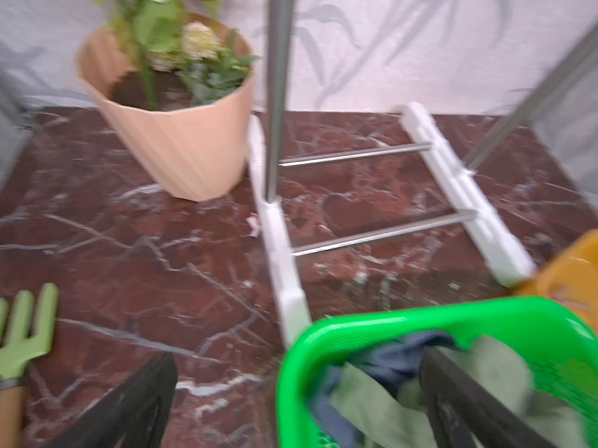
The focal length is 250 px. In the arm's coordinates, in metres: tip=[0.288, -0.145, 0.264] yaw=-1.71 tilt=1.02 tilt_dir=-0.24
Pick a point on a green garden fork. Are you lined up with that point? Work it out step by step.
Green garden fork: pixel (13, 333)
Spot straight below the gripper: (265, 379)
Gap right in the picture ~ -0.297 m
Gap up in the picture ~ 0.045 m
Picture right, in the arm's axes = (cos(yaw), sin(yaw)) = (cos(-1.71), sin(-1.71)) = (-0.139, -0.990)
Picture up, in the arm's axes = (-sin(yaw), cos(yaw)) = (0.990, -0.139)
Move = gap right * picture right + gap up * picture up = -0.297 * (-0.139, -0.990) + 0.045 * (0.990, -0.139) = (0.086, 0.288) m
Goal = tip + move = (0.288, -0.145) + (0.086, 0.288) = (0.374, 0.143) m
Length of the move = sqrt(0.086**2 + 0.288**2) = 0.301 m
Lined up (within 0.02 m)? 0.301 >= 0.02, so no
